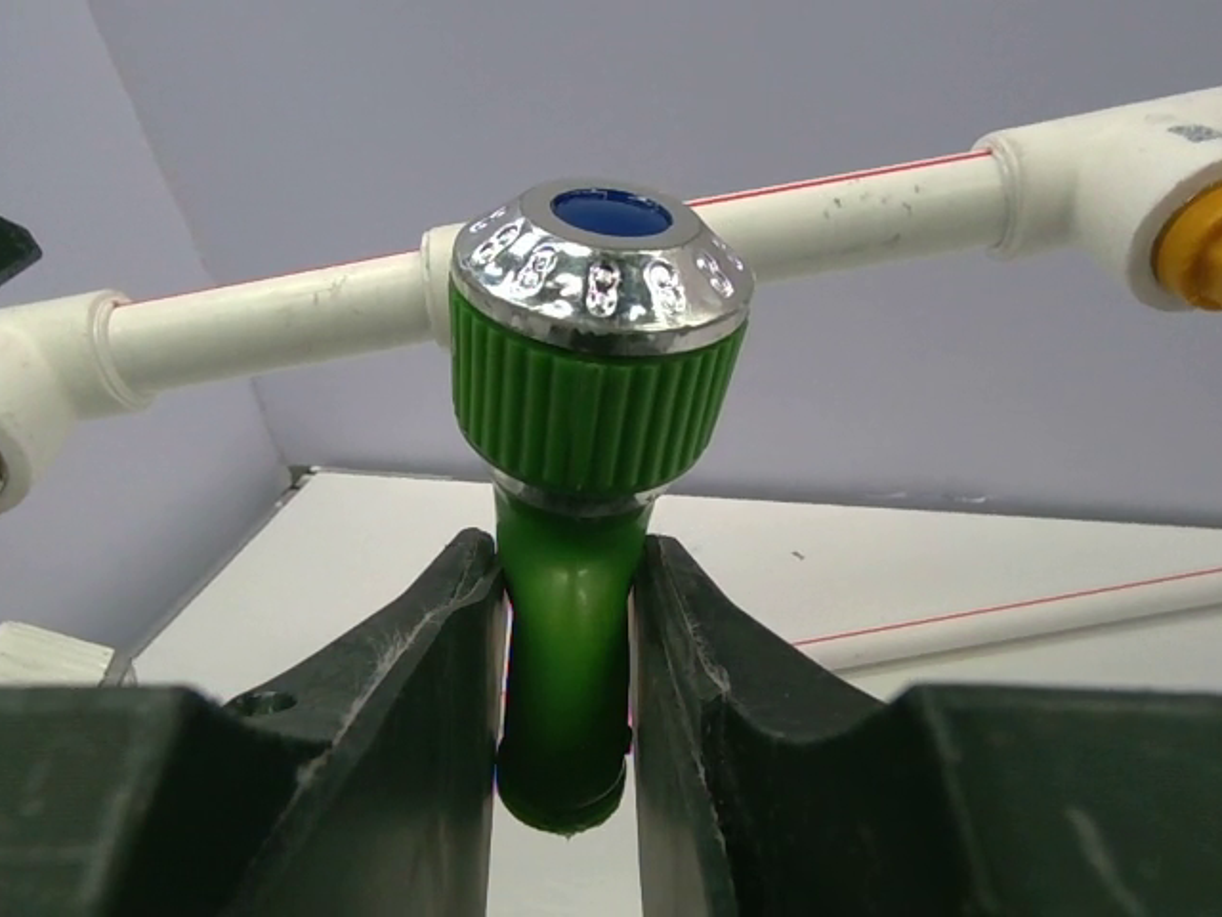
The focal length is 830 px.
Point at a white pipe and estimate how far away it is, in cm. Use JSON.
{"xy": [344, 310], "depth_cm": 20.9}
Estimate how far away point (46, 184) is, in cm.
66.7
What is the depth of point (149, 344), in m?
0.21
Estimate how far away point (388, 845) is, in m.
0.06
